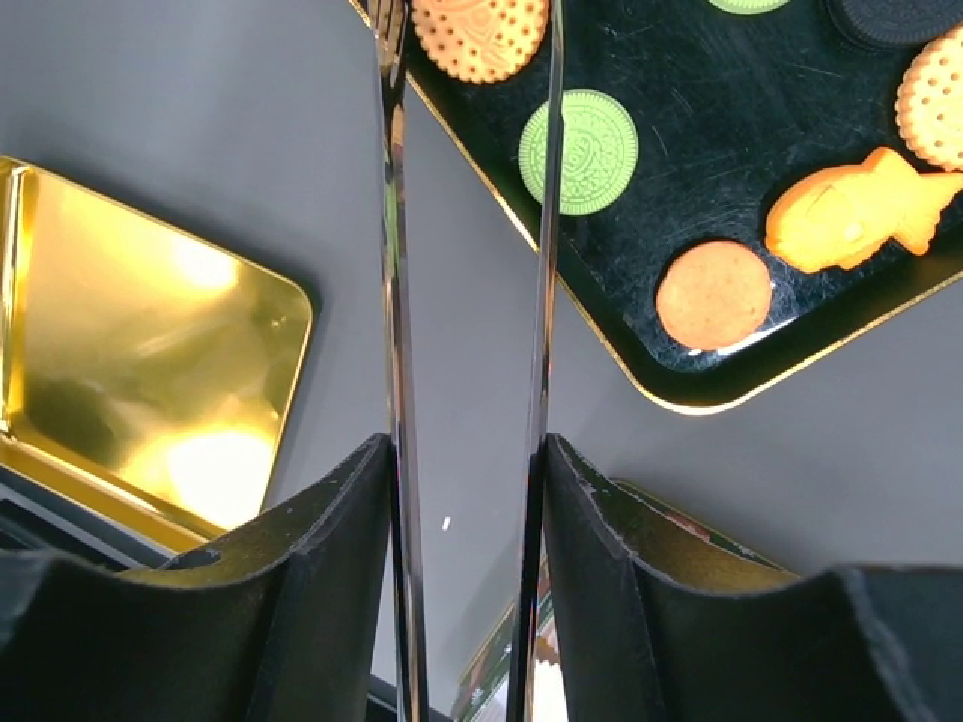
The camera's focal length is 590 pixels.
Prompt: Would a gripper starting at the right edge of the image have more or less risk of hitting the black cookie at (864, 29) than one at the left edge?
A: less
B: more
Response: B

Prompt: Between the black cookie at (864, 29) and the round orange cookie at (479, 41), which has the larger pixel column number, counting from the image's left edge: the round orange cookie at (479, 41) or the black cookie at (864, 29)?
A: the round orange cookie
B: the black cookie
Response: B

